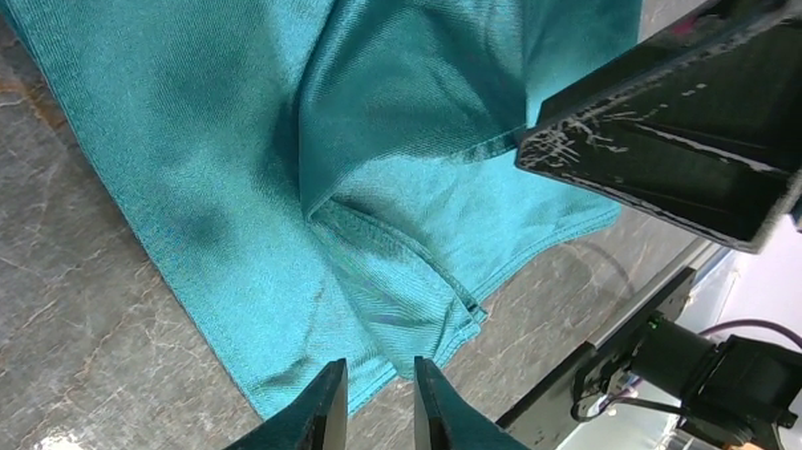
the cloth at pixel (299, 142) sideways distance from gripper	2.5 cm to the left
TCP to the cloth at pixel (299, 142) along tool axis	6.1 cm
